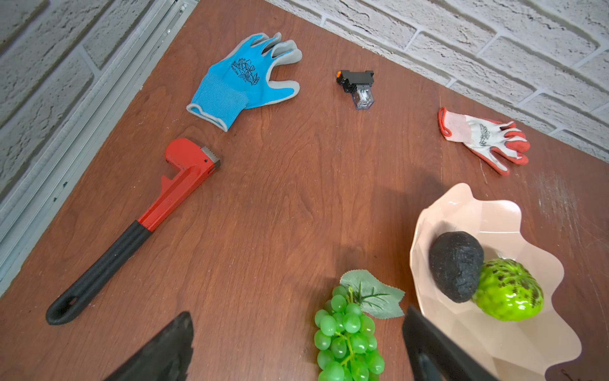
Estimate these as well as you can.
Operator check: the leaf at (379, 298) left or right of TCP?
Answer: Right.
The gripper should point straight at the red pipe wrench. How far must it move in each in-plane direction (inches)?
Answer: Left: 5.4 inches, up: 0.0 inches.
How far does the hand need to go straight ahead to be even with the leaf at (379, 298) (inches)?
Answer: 4.5 inches.
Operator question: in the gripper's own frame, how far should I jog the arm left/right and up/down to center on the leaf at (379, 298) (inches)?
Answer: Right: 3.7 inches, down: 5.2 inches.
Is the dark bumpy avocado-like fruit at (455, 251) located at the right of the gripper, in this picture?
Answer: Yes.
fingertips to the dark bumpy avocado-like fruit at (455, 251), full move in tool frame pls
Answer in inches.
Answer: Right: 8.3 inches, down: 4.2 inches, forward: 6.5 inches.
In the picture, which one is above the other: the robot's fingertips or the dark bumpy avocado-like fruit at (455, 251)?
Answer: The dark bumpy avocado-like fruit at (455, 251).
